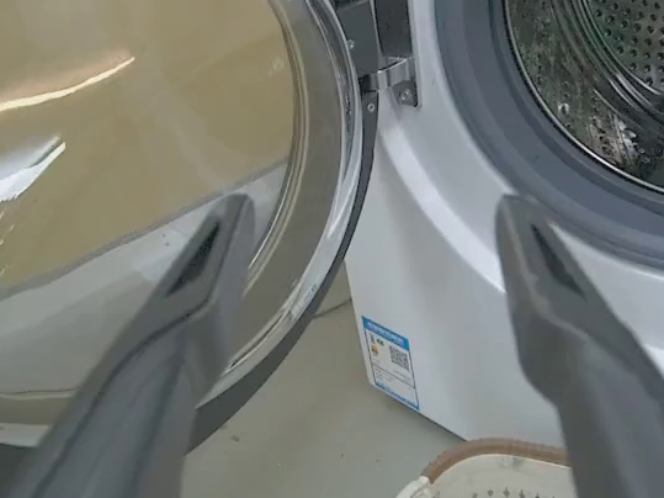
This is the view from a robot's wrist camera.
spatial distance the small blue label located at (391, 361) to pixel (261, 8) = 0.44 metres
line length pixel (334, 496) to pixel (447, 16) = 0.52 metres
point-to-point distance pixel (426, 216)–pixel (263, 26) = 0.22 metres
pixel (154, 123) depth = 0.39 metres
